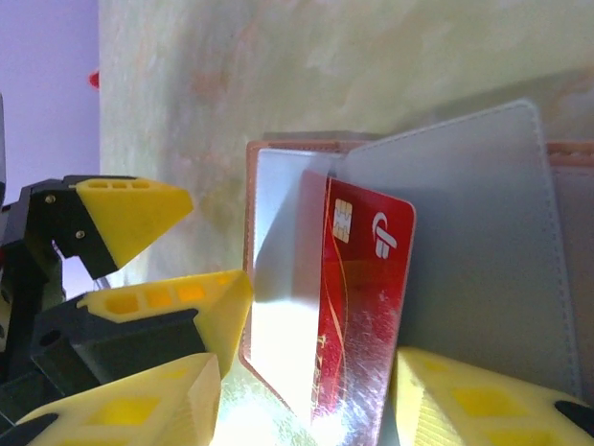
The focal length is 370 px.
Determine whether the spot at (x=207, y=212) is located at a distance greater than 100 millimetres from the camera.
yes
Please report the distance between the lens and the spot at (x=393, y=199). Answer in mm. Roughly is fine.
90
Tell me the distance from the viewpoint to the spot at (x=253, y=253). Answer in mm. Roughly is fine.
174
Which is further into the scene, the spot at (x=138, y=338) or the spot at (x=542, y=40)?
spot at (x=138, y=338)
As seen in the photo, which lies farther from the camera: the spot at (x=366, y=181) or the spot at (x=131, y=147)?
spot at (x=131, y=147)
